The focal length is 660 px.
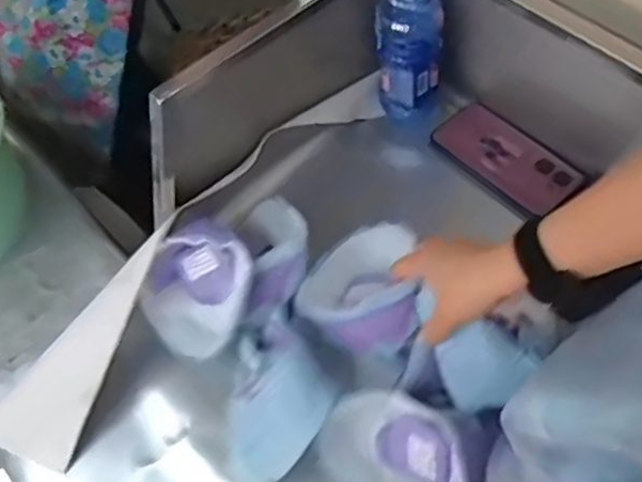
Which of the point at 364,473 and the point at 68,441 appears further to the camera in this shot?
the point at 68,441

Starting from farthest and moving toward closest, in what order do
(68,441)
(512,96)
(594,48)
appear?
1. (512,96)
2. (68,441)
3. (594,48)

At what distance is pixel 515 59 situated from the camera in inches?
25.72

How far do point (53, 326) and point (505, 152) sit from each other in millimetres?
536

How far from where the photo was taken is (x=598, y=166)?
678mm

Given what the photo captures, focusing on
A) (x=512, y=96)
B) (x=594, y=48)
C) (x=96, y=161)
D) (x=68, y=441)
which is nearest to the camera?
(x=594, y=48)

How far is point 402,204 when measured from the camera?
80.4cm

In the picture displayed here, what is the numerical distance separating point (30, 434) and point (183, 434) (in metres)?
0.144

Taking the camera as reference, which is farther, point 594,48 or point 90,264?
point 90,264

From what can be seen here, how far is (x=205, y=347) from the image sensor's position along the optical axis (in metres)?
0.643

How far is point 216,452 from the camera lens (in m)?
0.634

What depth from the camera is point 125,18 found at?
921 mm

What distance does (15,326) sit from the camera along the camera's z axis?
0.734 metres

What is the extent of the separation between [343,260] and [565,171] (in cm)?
26.1

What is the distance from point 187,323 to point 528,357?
0.326 metres

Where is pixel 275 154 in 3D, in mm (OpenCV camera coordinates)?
(-58, -109, 826)

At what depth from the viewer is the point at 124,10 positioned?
918 millimetres

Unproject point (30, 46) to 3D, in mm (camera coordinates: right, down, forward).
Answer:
(-398, -266, 908)

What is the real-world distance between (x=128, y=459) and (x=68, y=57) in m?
0.572

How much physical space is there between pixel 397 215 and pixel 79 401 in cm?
41.4

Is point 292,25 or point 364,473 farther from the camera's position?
point 292,25

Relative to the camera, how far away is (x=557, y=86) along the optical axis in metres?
0.636

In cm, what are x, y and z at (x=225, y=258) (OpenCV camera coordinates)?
(-9.3, 1.7, 64.5)
